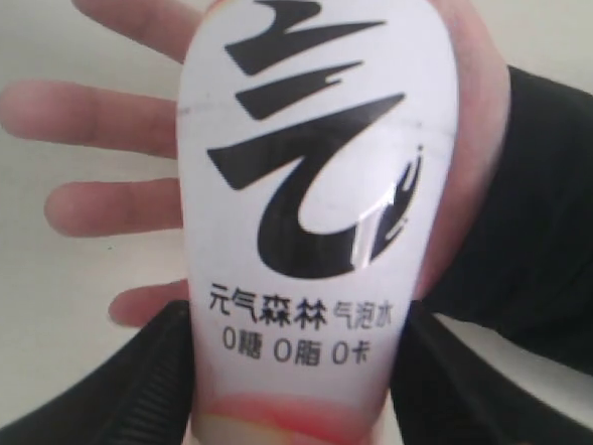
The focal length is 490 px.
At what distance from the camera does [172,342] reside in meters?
0.10

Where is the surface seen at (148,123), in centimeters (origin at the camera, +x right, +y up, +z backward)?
(-4.2, 2.8, -13.9)

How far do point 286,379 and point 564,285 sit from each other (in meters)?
0.13

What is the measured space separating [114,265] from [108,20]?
14.2 cm

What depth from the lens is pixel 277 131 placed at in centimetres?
8.3

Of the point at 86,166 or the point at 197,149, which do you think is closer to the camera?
the point at 197,149

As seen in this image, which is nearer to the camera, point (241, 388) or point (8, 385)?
point (241, 388)

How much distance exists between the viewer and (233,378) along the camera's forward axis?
0.311 ft

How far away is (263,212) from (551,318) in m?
0.15

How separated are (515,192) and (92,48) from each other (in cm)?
19.9

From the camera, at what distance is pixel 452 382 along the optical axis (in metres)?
0.08

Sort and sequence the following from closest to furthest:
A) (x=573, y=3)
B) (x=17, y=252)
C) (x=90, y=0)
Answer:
1. (x=90, y=0)
2. (x=17, y=252)
3. (x=573, y=3)

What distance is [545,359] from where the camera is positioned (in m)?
0.28

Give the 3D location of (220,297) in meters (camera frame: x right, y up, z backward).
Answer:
(-0.014, -0.014, -0.092)

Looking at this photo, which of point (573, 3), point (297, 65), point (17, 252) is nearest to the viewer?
point (297, 65)

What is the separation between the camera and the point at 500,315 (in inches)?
7.42

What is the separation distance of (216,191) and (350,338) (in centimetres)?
3.7

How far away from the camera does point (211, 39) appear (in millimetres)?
85

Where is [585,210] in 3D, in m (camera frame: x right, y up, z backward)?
(0.095, 0.004, -0.165)

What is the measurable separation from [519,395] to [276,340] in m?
0.04

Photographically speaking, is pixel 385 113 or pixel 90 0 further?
pixel 90 0

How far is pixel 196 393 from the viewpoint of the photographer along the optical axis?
106 mm

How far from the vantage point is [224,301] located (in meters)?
0.09
